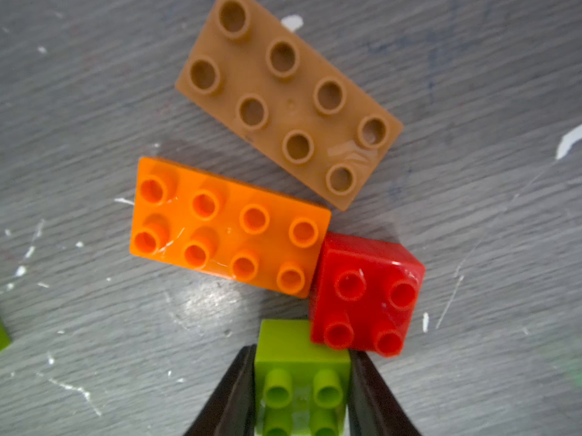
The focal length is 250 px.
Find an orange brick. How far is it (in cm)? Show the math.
Location: (229, 225)
Opposite edges: (213, 275), (237, 181)
Span in pixels = √((237 − 213)² + (275 − 181)²) = 97 px
Real span ≈ 3.0 cm
Distance = focal length × real span / span in pixels = 250 × 3.0 / 97 = 7.7 cm
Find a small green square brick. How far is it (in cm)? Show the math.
Location: (302, 376)
Opposite edges: (255, 377), (351, 377)
Span in pixels = 351 − 255 = 96 px
Real span ≈ 3.1 cm
Distance = focal length × real span / span in pixels = 250 × 3.1 / 96 = 8.1 cm
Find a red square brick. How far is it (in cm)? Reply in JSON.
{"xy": [366, 294], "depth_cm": 7.6}
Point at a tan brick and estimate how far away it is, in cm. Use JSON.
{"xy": [287, 97], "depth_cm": 7.1}
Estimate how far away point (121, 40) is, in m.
0.076
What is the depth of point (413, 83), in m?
0.080
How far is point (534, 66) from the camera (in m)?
0.079
